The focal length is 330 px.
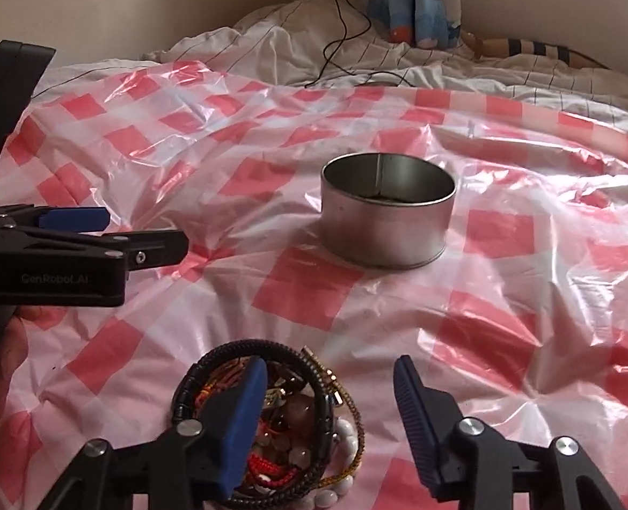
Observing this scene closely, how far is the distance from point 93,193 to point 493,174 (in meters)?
0.428

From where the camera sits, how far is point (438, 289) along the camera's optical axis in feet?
0.628

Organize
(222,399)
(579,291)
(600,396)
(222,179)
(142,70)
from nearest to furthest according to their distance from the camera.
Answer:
1. (222,399)
2. (600,396)
3. (579,291)
4. (222,179)
5. (142,70)

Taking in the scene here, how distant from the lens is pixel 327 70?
2.282 feet

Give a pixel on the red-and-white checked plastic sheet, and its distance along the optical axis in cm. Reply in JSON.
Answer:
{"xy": [570, 300], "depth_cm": 15.6}

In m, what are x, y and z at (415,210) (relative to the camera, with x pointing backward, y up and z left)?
(-0.195, 0.028, -0.062)

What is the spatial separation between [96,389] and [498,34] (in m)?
1.120

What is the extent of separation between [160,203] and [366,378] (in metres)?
0.273

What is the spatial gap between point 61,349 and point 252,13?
0.921m

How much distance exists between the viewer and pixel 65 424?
0.468 ft

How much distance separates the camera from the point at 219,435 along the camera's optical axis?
2.84 inches

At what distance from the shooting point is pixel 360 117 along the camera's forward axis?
42.7 centimetres

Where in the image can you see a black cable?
[350, 32]

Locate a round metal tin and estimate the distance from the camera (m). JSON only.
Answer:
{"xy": [388, 217], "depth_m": 0.198}

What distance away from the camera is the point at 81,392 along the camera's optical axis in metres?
0.161

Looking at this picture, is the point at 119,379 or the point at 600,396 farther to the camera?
the point at 119,379

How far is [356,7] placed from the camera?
29.25 inches

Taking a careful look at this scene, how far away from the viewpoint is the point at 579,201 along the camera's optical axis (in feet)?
0.856

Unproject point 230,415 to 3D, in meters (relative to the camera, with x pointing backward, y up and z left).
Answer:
(-0.082, -0.044, 0.024)

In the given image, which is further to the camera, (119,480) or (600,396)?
(600,396)
